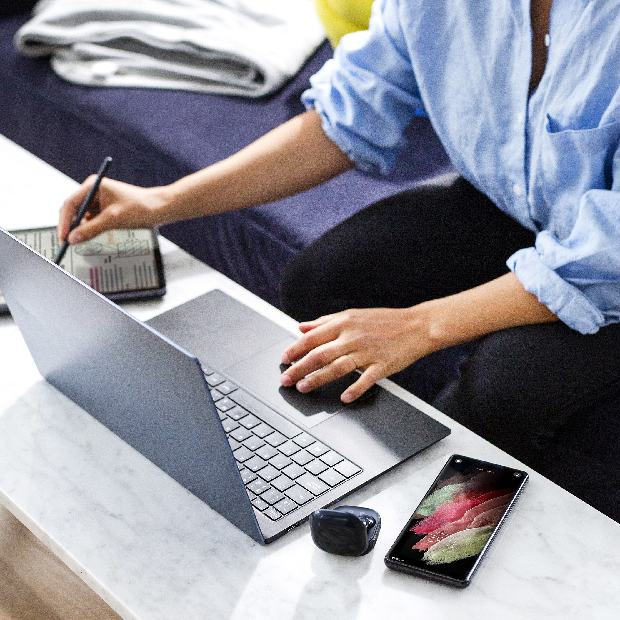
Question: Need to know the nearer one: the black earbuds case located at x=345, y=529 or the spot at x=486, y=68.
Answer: The black earbuds case located at x=345, y=529

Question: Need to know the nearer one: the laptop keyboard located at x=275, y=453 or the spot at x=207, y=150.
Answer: The laptop keyboard located at x=275, y=453

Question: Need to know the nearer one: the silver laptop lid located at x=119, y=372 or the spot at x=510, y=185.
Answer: The silver laptop lid located at x=119, y=372

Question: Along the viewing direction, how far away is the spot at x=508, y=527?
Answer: 99.4 cm

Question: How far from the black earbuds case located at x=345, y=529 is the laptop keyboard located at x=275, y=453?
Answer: 12.6 cm

